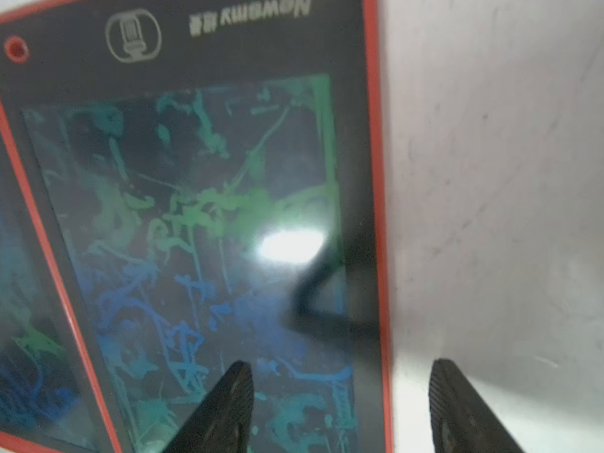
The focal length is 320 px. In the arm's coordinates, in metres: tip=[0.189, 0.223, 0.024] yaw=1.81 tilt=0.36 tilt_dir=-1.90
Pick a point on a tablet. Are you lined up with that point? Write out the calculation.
Tablet: at (182, 86)
Where the gripper would land: (325, 343)
Offset right in the image ≈ -0.044 m
Offset up in the image ≈ 0.076 m
Image right, in the arm's axes = (cos(yaw), sin(yaw)) = (cos(1.81), sin(1.81)) = (-0.237, 0.972)
Image up, in the arm's axes = (-sin(yaw), cos(yaw)) = (-0.972, -0.237)
Move = offset right * image right + offset up * image up = -0.044 * (-0.237, 0.972) + 0.076 * (-0.972, -0.237) = (-0.063, -0.061) m
Target = tip + move = (0.189, 0.223) + (-0.063, -0.061) = (0.126, 0.162) m
Distance to move = sqrt((-0.063)^2 + (-0.061)^2) = 0.088 m
Lined up (within 0.02 m)? 0.088 >= 0.02, so no
